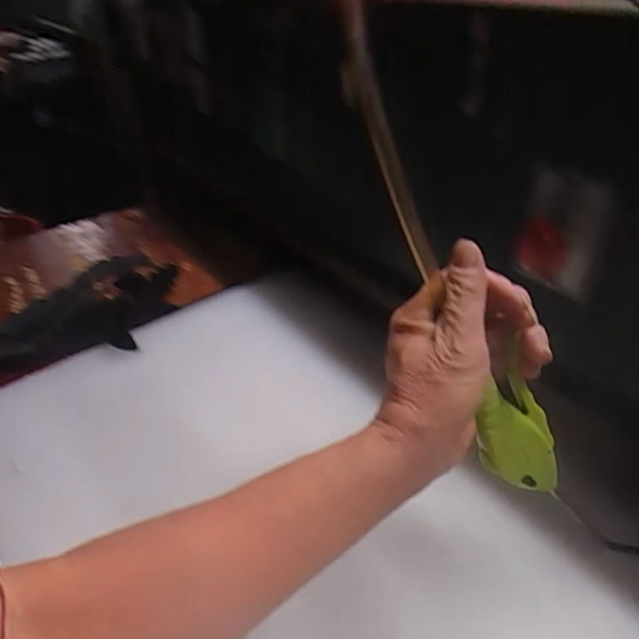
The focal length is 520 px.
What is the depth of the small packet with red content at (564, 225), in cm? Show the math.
Opposite edges: (579, 173), (547, 287)
Real size ≈ 8.6 cm
Apparent size = √((579 - 547)² + (287 - 173)²) = 118 px
Depth = focal length × real size / apparent size = 520 × 8.6 / 118 = 37.9 cm
